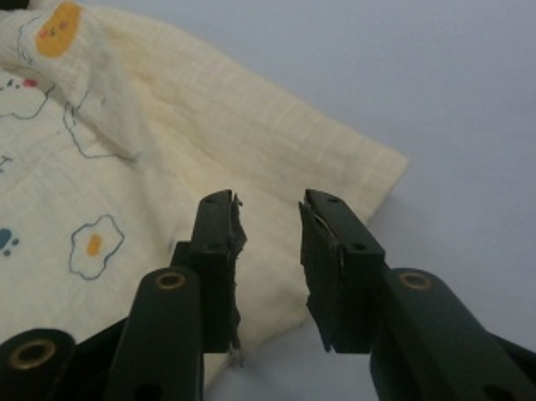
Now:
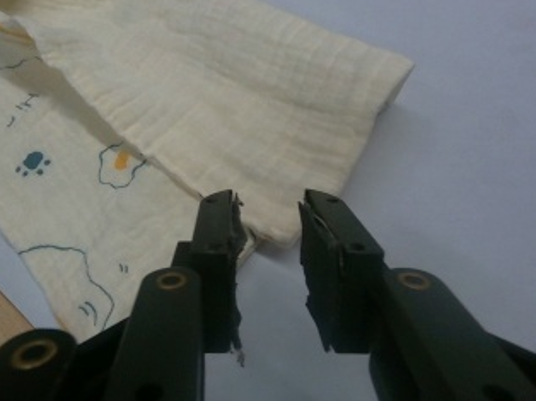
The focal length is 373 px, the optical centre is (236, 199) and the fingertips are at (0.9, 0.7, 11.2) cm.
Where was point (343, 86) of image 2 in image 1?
[332, 187]
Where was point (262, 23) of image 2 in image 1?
[248, 101]
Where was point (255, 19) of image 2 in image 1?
[241, 96]
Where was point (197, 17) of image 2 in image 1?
[181, 87]
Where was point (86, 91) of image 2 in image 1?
[65, 155]
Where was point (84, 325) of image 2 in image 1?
out of view
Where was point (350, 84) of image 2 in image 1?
[339, 187]
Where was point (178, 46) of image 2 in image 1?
[162, 116]
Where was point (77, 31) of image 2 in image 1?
[61, 85]
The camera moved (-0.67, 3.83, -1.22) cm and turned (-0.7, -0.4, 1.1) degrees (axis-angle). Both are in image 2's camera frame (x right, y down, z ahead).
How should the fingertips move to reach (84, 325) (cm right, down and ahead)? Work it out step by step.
Match in image 1: out of view, so can't triangulate
Estimated depth ≈ 13.6 cm
Right of the camera = (x − centre x) × depth ÷ focal length = (84 − 236) × 13.6 ÷ 373 = -5.5 cm
Down from the camera = (y − centre y) × depth ÷ focal length = (325 − 199) × 13.6 ÷ 373 = 4.6 cm
Offset = (right, down, depth) − fingertips = (-5.5, 4.6, 13.6) − (0.9, 0.7, 11.2) = (-6.4, 3.9, 2.4) cm
If I closed now, would that point be between the fingertips? no
